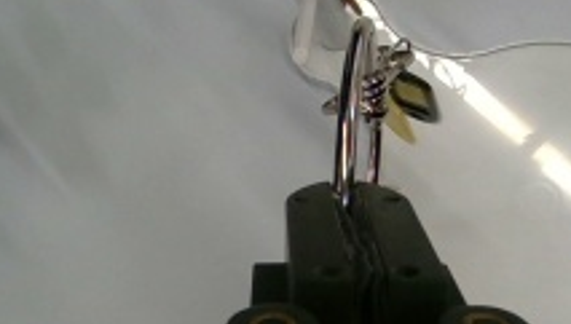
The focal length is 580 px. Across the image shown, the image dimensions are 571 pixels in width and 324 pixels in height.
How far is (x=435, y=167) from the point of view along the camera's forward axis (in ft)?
1.031

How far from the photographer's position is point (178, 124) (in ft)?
1.237

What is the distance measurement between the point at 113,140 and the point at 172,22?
0.087 meters

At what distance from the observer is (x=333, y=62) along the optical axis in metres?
0.339

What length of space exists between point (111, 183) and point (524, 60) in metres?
0.262

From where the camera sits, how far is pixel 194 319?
0.352m

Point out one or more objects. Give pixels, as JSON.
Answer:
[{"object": "shiny metal key ring", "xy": [352, 119]}]

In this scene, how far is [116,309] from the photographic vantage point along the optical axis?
0.369 meters

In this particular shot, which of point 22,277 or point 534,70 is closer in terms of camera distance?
point 534,70

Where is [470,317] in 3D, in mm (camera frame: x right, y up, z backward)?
(24, -20, -73)

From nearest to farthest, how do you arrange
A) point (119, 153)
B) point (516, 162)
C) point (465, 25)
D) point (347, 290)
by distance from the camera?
1. point (347, 290)
2. point (516, 162)
3. point (465, 25)
4. point (119, 153)

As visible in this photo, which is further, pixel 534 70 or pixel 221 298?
pixel 221 298

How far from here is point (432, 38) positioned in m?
0.337

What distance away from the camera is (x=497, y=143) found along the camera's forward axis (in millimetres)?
309

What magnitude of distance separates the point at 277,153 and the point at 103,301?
14.9 cm

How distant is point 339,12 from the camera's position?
0.304m

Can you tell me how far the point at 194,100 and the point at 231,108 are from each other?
2.7 centimetres

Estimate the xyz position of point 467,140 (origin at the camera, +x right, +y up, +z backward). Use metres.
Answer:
(0.098, 0.011, -0.313)
